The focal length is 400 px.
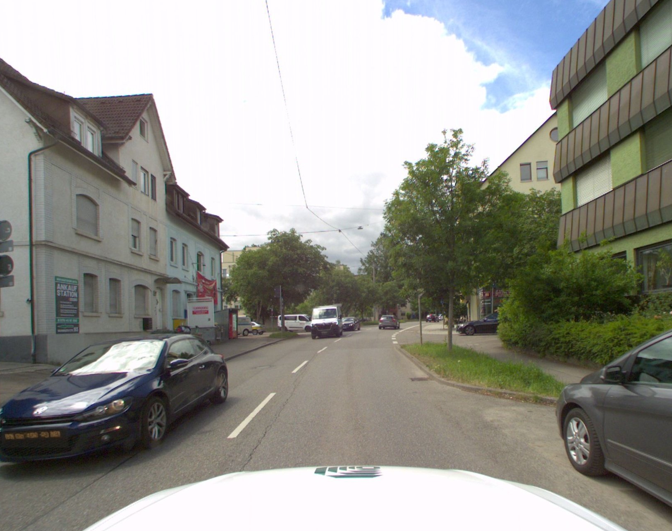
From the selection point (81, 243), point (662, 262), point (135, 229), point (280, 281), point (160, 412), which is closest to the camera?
point (160, 412)

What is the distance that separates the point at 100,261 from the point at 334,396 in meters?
13.8

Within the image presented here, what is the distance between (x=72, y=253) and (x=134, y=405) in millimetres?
12783

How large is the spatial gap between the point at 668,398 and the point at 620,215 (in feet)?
38.9

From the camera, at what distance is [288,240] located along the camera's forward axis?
116ft

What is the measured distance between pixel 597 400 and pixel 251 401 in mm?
5409

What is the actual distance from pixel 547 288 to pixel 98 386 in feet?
37.2

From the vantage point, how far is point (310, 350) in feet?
59.6

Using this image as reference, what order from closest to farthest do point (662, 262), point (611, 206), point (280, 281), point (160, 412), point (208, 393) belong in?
1. point (160, 412)
2. point (208, 393)
3. point (662, 262)
4. point (611, 206)
5. point (280, 281)

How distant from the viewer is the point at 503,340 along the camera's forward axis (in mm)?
14456

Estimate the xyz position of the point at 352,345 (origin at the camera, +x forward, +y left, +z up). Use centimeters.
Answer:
(2034, -86, -409)

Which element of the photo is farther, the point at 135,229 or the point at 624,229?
the point at 135,229

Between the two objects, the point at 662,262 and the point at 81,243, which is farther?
the point at 81,243

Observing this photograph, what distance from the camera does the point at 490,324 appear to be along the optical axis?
2549cm

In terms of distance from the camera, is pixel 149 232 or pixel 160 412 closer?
pixel 160 412

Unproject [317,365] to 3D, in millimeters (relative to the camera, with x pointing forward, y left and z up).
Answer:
(12122, 563, -3069)

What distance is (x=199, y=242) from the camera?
28220mm

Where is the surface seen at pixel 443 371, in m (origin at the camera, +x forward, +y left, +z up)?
(9.03, -2.50, -2.44)

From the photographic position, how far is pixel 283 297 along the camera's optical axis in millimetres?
36714

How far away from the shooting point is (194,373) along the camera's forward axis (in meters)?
6.30

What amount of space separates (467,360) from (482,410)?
381cm

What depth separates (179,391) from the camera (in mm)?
5732

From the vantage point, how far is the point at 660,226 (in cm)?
1095
